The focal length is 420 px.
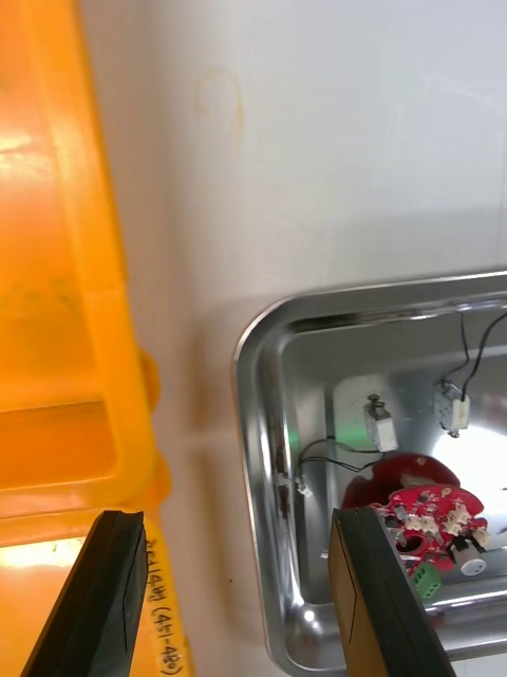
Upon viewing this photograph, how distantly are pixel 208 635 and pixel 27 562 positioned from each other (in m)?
0.136

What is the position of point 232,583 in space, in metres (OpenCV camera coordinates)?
(-0.007, 0.173, 0.280)

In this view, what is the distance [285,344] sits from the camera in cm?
23.0

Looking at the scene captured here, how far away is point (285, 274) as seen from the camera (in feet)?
0.727

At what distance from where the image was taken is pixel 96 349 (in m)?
0.155

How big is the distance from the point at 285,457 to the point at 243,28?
225 millimetres

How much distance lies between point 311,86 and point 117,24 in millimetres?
92

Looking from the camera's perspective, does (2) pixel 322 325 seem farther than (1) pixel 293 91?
Yes

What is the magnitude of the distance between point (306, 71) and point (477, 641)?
0.363 m

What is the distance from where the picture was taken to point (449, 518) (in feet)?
0.835

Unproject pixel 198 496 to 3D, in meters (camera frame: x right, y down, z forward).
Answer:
(-0.028, 0.105, 0.259)

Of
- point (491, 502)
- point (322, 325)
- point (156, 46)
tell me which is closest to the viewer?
point (156, 46)

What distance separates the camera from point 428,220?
21.8cm

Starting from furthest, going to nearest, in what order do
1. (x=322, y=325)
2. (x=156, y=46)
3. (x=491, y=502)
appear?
(x=491, y=502)
(x=322, y=325)
(x=156, y=46)

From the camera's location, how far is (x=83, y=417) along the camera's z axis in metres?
0.223

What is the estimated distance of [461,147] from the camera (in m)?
0.209

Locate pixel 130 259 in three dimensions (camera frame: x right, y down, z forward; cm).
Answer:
(-5.8, -3.5, 21.4)

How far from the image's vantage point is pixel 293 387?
23.8 centimetres

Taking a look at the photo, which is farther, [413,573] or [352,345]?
[413,573]

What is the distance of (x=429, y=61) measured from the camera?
19.7cm

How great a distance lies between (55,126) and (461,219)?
196 mm

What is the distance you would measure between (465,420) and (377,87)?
0.187 meters
